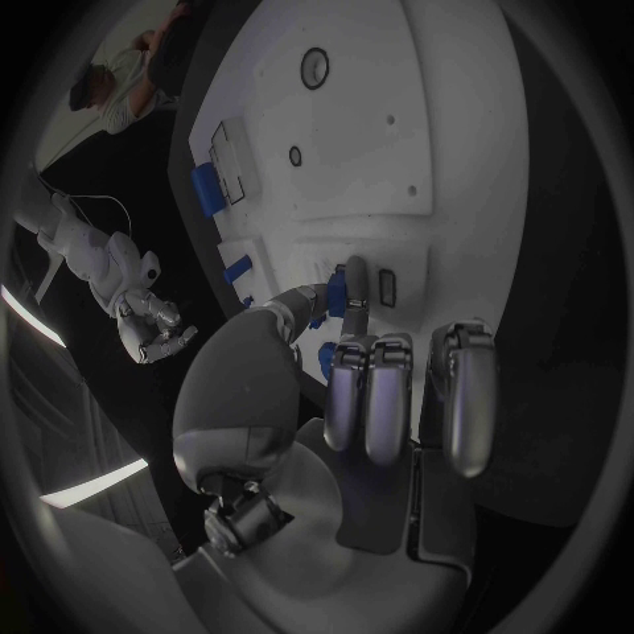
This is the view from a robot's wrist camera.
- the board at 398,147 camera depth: 6.9 cm
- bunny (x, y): Not in frame
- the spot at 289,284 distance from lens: 22.2 cm
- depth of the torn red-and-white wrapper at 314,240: Torn red-and-white wrapper not found
